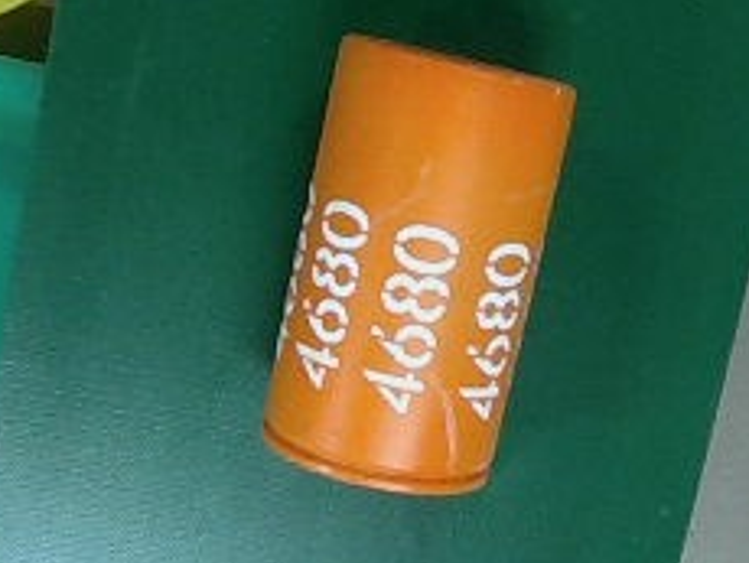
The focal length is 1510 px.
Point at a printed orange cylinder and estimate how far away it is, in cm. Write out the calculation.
Pixel: (441, 154)
Opposite edges: (366, 486), (461, 60)
Size in pixels = √((461 - 366)² + (486 - 60)²) = 436 px
Real size ≈ 8.0 cm
Distance = focal length · real size / size in pixels = 1510 · 8.0 / 436 = 27.7 cm
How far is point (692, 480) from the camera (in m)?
0.321
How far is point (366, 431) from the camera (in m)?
0.278
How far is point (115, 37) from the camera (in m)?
0.303
